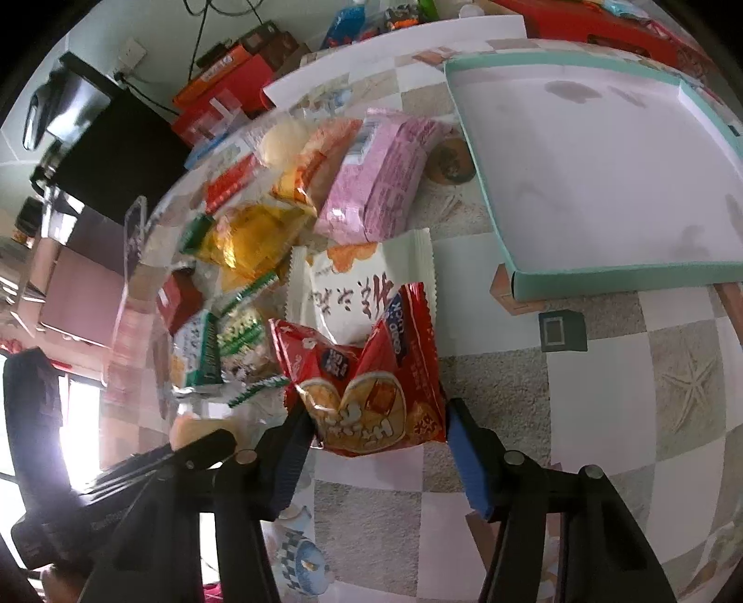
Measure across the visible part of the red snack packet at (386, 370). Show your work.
Real size ~ 5.2 cm
Endpoints: (297, 390), (437, 360)
Size in the image = sqrt((437 - 297)**2 + (390 - 360)**2) = 143 px
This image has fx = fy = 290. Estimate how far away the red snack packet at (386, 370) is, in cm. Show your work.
Distance from the camera = focal length * real size / size in the image = 290 * 5.2 / 143 = 10.5 cm
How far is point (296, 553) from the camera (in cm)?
13.2
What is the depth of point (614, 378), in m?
0.099
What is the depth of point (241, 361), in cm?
16.6
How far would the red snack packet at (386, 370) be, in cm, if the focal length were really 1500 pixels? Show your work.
Distance from the camera = focal length * real size / size in the image = 1500 * 5.2 / 143 = 54.5 cm
